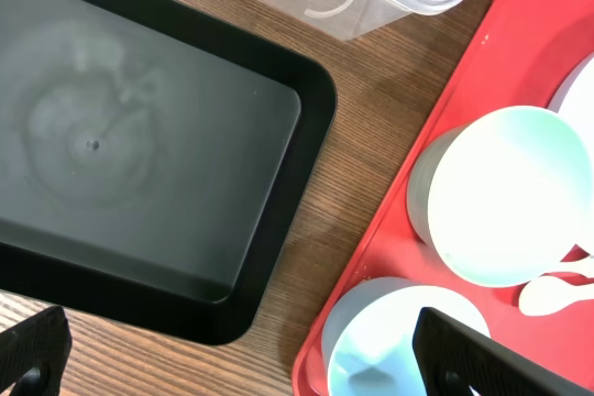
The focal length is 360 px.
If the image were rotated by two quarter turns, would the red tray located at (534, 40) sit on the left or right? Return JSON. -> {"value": "left"}
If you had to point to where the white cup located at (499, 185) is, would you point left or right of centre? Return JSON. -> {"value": "right"}
